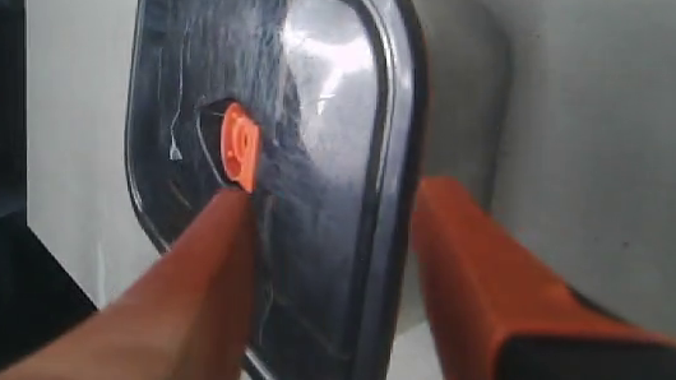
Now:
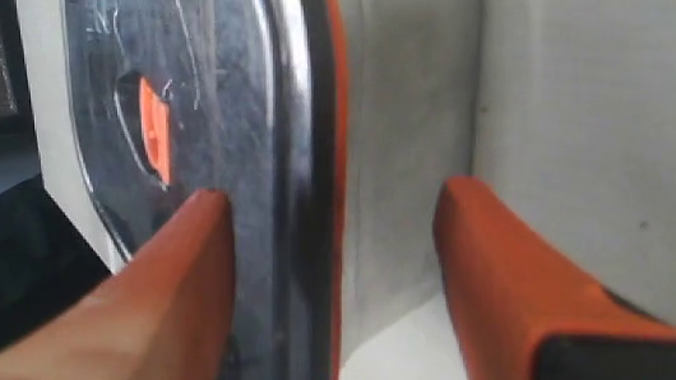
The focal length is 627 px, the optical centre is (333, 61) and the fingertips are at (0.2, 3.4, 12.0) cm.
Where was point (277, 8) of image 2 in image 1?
[390, 57]
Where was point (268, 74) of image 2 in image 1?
[372, 107]
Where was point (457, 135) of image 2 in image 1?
[482, 171]
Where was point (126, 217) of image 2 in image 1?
[184, 224]
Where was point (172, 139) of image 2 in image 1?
[262, 154]
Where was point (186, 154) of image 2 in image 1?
[278, 166]
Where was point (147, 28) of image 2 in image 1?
[249, 65]
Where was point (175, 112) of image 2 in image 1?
[270, 132]
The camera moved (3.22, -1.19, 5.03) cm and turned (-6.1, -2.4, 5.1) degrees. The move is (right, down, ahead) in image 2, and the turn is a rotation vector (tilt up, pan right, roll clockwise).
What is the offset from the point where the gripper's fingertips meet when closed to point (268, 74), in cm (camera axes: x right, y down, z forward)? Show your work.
Match in image 1: (372, 107)
Lens distortion: small
With the camera's turn undone = (372, 107) rotated by (6.1, 2.4, -5.1) degrees = (399, 35)
Disparity in x = 399 - 268 = 131 px
Pixels from centre = 399 - 333 = 66 px
Depth = (focal length × move right - pixels from centre × move ahead) / disparity = (627 × 3.22 - 66 × 5.03) / 131 = (2018.94 - 331.98) / 131 = 1686.96 / 131 = 12.9 cm
Right of the camera = (x - centre x) × depth / focal length = (268 - 333) × 12.9 / 627 = -1.3 cm
Down from the camera = (y - centre y) × depth / focal length = (74 - 61) × 12.9 / 627 = 0.3 cm
Offset = (right, down, depth) - fingertips = (-1.3, 0.3, 12.9) - (0.2, 3.4, 12.0) = (-1.5, -3.1, 0.9) cm
Is that point where the fingertips would close? no
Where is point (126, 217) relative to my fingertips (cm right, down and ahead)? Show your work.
Match in image 1: (184, 224)
Lens distortion: small
With the camera's turn undone = (184, 224) rotated by (6.1, 2.4, -5.1) degrees = (226, 164)
Disparity in x = 226 - 126 = 100 px
Pixels from centre = 226 - 333 = -107 px
Depth = (focal length × move right - pixels from centre × move ahead) / disparity = (627 × 3.22 - (-107) × 5.03) / 100 = (2018.94 - (-538.21)) / 100 = 2557.15 / 100 = 25.6 cm
Right of the camera = (x - centre x) × depth / focal length = (126 - 333) × 25.6 / 627 = -8.5 cm
Down from the camera = (y - centre y) × depth / focal length = (217 - 61) × 25.6 / 627 = 6.4 cm
Offset = (right, down, depth) - fingertips = (-8.5, 6.4, 25.6) - (0.2, 3.4, 12.0) = (-8.7, 3.0, 13.6) cm
Is that point where the fingertips would close? no
